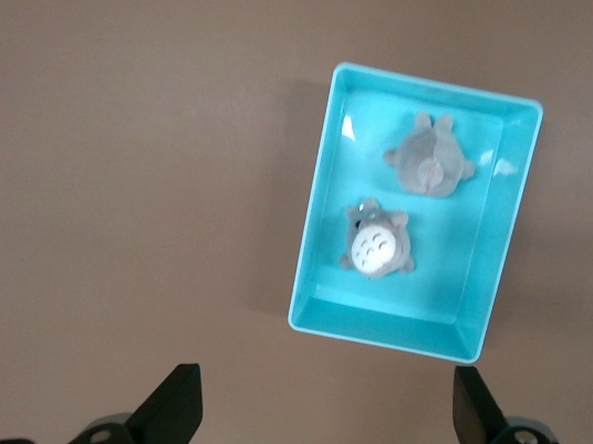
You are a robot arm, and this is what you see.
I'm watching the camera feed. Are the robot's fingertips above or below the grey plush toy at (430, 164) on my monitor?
below
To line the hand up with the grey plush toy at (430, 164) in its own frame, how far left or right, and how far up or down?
right by 0.099 meters; up by 0.108 meters
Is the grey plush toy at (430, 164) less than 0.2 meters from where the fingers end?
no
